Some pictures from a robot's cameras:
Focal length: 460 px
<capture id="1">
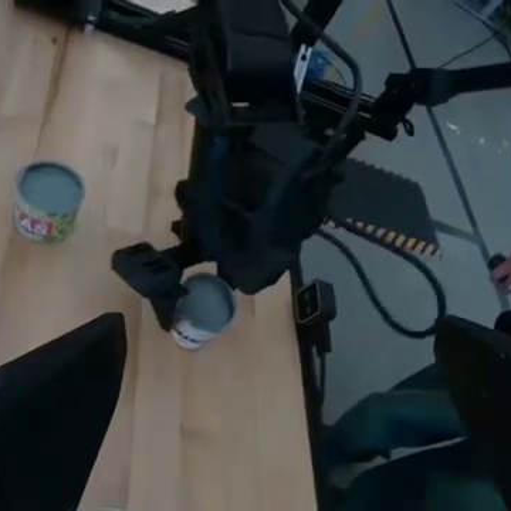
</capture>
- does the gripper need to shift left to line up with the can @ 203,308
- yes
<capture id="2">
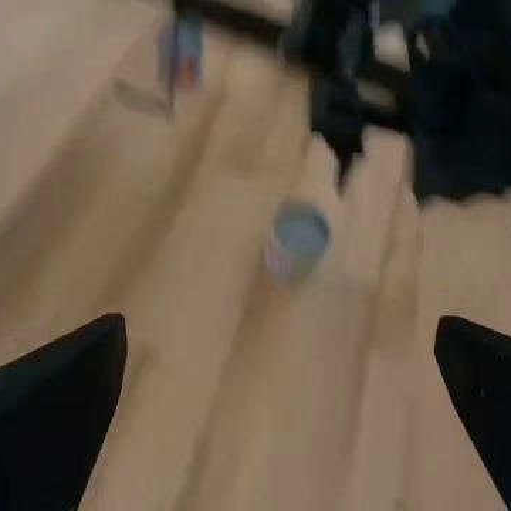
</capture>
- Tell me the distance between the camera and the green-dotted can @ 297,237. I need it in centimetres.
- The camera is 48.2 cm from the green-dotted can @ 297,237.
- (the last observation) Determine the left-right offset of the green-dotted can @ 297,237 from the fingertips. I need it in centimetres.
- 4.1 cm right, more or less.
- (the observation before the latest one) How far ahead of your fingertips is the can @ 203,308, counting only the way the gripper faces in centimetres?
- Around 32.7 cm to go.
